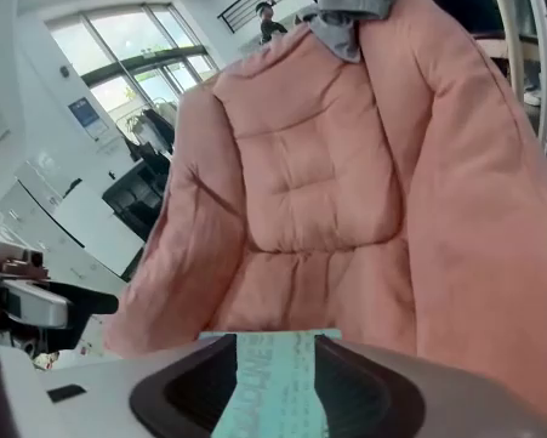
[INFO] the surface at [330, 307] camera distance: 29.1 cm.
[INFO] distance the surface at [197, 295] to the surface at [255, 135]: 40.1 cm.
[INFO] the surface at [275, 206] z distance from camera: 44.1 cm.
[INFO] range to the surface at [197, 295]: 33.3 cm.
